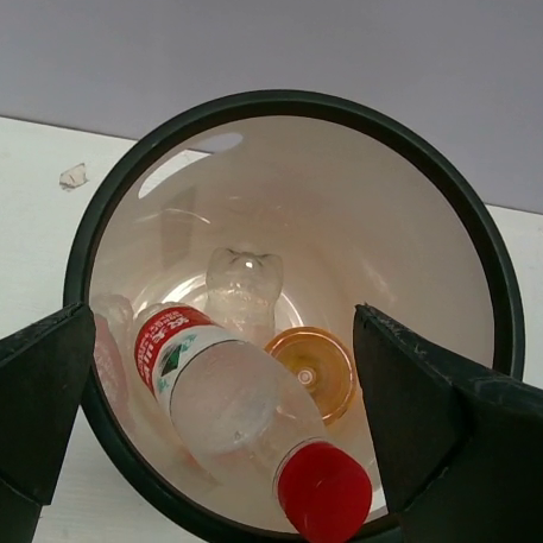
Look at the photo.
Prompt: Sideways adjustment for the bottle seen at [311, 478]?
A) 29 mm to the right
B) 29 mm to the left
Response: A

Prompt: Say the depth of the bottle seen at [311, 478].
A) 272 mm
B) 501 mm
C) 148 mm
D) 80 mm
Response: C

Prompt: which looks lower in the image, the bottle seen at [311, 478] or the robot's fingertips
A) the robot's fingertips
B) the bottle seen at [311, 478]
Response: B

